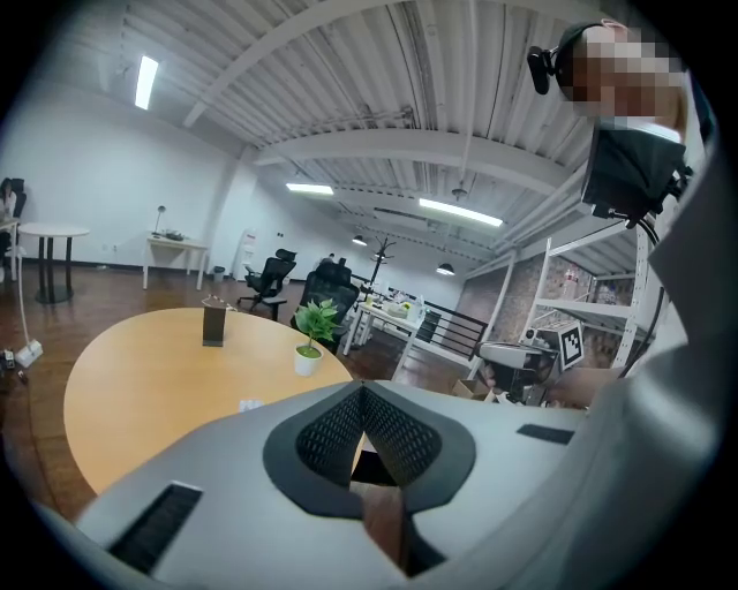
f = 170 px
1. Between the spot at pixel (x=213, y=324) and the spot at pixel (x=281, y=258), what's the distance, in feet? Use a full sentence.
The vector from the spot at pixel (x=213, y=324) to the spot at pixel (x=281, y=258) has a length of 7.0 feet.
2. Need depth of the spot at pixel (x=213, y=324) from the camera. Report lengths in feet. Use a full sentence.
The estimated depth of the spot at pixel (x=213, y=324) from the camera is 1.8 feet.
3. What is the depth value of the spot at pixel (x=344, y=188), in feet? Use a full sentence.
The estimated depth of the spot at pixel (x=344, y=188) from the camera is 13.9 feet.
